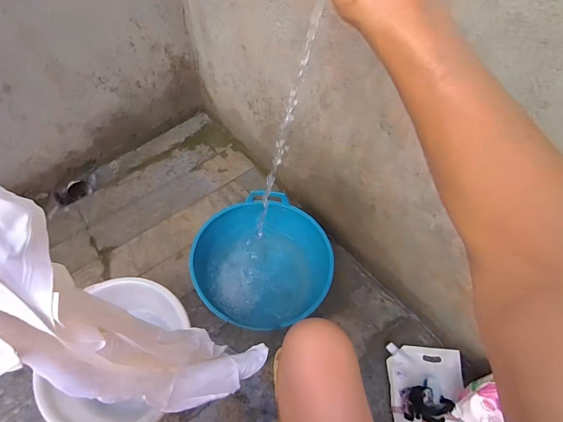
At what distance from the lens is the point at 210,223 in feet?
3.229

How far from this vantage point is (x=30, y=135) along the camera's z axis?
1.069 meters

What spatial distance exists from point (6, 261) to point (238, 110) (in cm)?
109.9

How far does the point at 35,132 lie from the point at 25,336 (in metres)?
1.137

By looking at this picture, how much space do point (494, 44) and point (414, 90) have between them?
348 mm

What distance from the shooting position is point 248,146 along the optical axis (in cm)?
130.2

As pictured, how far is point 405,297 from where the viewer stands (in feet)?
3.369

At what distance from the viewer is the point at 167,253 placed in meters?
1.096

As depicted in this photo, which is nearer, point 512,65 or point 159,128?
point 512,65

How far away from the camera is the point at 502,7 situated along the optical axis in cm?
46.9

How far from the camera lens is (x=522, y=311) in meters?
0.215

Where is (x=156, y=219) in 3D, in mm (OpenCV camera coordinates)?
(-471, 33, 1179)

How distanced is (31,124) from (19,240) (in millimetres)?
1106

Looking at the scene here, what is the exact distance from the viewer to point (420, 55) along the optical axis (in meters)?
0.236

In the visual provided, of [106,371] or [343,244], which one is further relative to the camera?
[343,244]

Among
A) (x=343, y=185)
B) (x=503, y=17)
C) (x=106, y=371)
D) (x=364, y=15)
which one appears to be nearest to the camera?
(x=364, y=15)

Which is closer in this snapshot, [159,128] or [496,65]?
[496,65]

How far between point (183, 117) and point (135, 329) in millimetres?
1219

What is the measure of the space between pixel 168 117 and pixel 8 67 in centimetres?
58.4

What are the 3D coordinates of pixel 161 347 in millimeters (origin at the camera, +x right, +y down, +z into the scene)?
(-170, 191, 438)

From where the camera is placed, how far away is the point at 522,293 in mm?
215

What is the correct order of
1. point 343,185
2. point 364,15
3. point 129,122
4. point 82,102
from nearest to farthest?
point 364,15 < point 343,185 < point 82,102 < point 129,122

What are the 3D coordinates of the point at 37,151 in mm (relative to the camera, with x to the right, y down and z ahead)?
(-890, -216, 1115)
